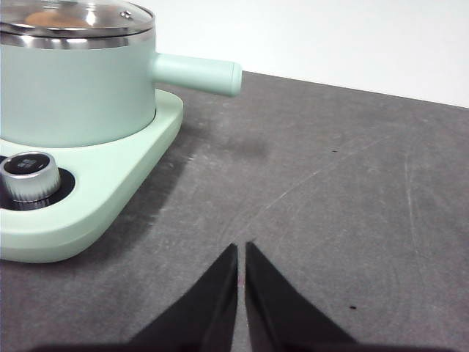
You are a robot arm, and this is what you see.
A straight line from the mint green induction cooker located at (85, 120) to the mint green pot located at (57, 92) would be 3.0cm long.
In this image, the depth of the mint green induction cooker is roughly 27.1cm.
